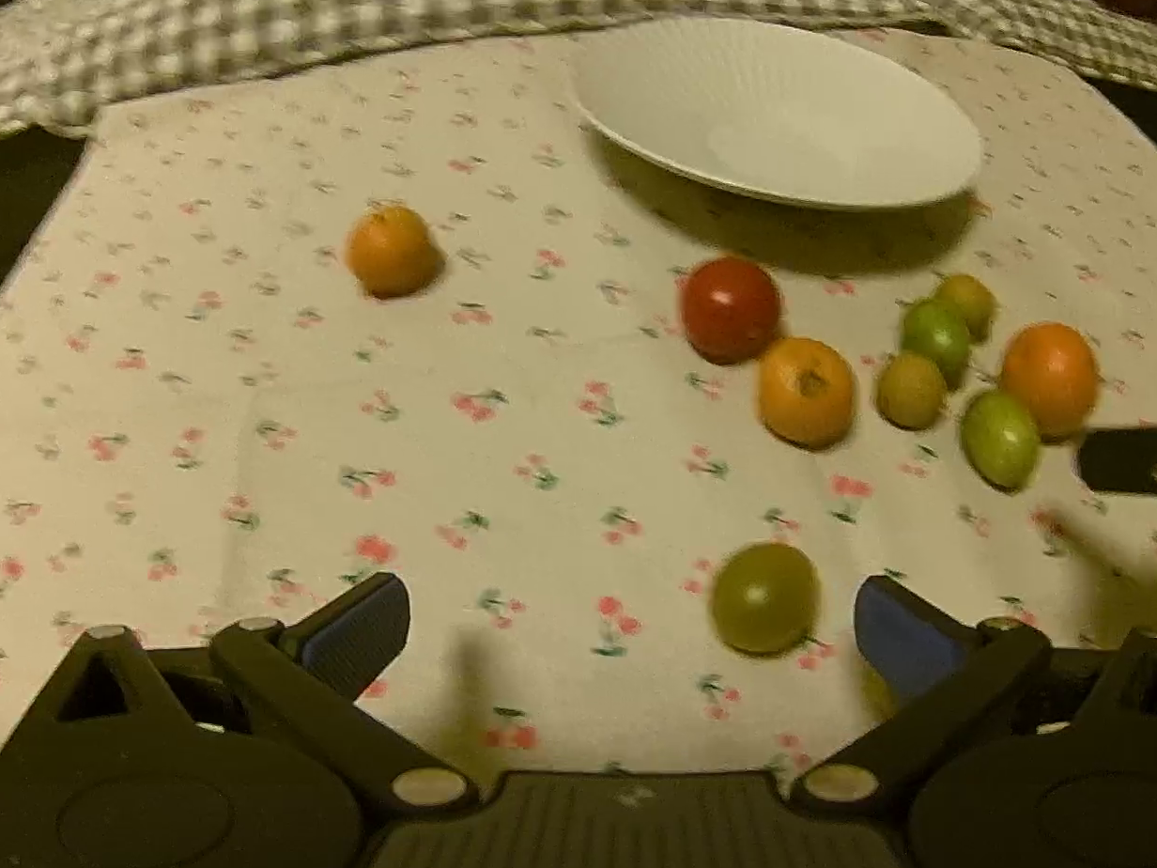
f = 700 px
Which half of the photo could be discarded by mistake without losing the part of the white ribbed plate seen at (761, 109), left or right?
Left.
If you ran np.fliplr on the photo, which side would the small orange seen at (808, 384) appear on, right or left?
Left.
